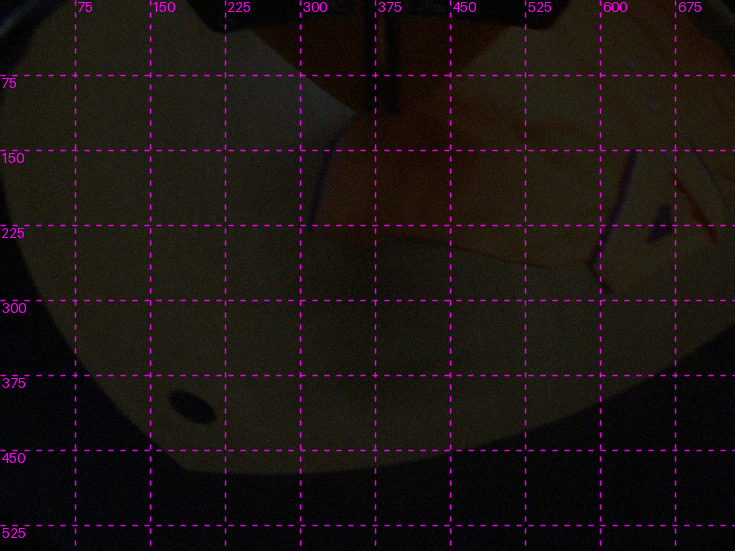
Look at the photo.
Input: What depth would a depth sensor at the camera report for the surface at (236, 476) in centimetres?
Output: 33.7 centimeters or so.
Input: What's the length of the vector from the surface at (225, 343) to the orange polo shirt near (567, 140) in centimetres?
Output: Around 30.7 centimeters.
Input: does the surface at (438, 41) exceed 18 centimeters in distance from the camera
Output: no
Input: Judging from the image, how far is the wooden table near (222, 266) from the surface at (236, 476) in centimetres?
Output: Just about 32.8 centimeters.
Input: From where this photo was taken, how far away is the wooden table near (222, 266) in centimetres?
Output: 22.6 centimeters.
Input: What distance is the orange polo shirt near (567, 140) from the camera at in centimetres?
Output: 18.0 centimeters or so.
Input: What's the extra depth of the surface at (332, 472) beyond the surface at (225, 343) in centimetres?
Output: The gap is 7.0 centimeters.
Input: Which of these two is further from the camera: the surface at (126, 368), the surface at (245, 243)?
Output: That's the surface at (126, 368).
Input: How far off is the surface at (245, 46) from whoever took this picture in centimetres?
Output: Close to 16.0 centimeters.
